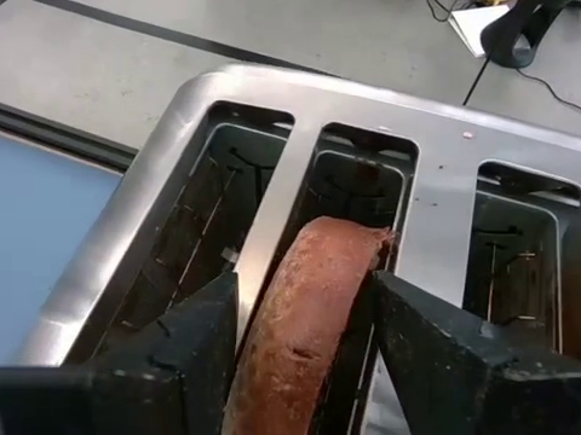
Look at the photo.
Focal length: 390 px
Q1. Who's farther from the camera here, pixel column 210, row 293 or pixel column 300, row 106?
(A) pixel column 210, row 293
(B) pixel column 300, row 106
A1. B

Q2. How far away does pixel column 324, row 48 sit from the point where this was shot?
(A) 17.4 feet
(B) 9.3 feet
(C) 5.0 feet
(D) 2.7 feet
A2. C

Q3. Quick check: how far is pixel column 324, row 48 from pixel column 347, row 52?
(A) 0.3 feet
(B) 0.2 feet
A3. A

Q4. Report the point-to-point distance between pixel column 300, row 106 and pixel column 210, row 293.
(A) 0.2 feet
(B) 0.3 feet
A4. B

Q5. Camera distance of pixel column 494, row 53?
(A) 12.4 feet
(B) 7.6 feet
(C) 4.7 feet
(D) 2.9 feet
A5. C

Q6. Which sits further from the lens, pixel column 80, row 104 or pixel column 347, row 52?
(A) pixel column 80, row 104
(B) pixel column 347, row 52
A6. B

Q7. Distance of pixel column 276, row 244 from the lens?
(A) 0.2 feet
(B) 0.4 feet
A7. B

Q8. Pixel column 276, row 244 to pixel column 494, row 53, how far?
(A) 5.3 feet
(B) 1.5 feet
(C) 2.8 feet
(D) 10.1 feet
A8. A

